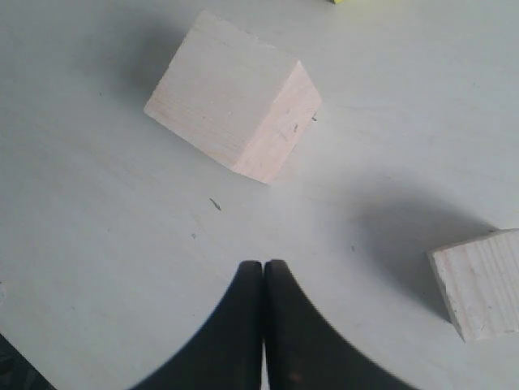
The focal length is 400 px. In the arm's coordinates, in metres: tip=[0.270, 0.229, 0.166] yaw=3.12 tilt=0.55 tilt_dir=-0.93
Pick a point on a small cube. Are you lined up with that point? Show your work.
Small cube: pixel (238, 97)
Where the gripper would land: (345, 243)
Gap right in the picture: about -0.056 m
Gap up in the picture: about 0.094 m
Picture right, in the arm's axes = (cos(yaw), sin(yaw)) = (cos(3.12), sin(3.12)) = (-1.000, 0.022)
Picture up, in the arm's axes = (-sin(yaw), cos(yaw)) = (-0.022, -1.000)
Move = gap right * picture right + gap up * picture up = -0.056 * (-1.000, 0.022) + 0.094 * (-0.022, -1.000) = (0.054, -0.095) m
Goal = tip + move = (0.270, 0.229) + (0.054, -0.095) = (0.324, 0.134) m
Length of the move = sqrt(0.054^2 + (-0.095)^2) = 0.109 m
Lined up (within 0.02 m)? 0.109 >= 0.02, so no
